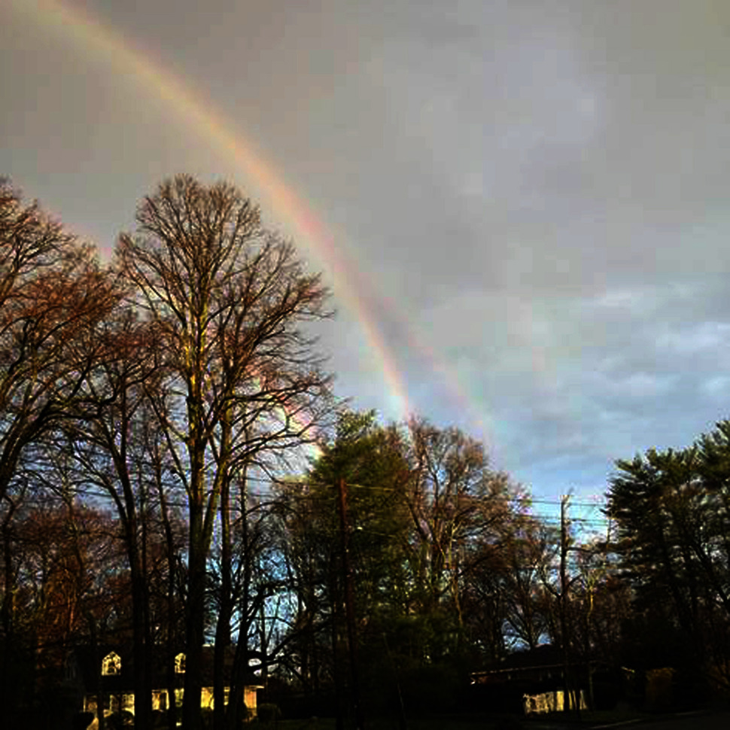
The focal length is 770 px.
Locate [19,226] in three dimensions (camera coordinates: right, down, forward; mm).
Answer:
(-8923, -3571, 19984)

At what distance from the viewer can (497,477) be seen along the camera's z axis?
1881 inches

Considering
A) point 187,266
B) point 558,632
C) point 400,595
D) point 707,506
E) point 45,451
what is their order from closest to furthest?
point 45,451, point 187,266, point 400,595, point 707,506, point 558,632

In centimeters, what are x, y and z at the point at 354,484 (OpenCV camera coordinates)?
(-56, 612, 3966)

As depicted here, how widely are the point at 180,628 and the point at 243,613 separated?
12.1 m

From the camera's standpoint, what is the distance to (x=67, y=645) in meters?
38.2

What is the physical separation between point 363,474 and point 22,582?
17764mm

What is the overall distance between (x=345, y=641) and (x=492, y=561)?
13549 millimetres

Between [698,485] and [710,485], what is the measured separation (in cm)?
138

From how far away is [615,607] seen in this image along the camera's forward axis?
240ft

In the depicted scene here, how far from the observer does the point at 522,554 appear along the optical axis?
51156mm

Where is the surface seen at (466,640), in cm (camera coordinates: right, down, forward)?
(511, 1382, 3872)

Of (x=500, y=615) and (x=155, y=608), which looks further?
(x=500, y=615)

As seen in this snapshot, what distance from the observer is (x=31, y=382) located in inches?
842

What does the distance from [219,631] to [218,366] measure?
9415 millimetres

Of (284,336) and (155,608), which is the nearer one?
(284,336)

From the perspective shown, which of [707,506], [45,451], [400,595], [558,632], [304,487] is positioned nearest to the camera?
[45,451]

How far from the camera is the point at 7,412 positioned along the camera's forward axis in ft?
69.0

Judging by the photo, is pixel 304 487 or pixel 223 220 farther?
pixel 304 487

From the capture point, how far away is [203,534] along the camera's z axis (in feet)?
82.3

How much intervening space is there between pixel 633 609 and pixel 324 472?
34.4 meters

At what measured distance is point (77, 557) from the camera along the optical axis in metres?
33.4

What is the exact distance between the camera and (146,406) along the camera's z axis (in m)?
27.3
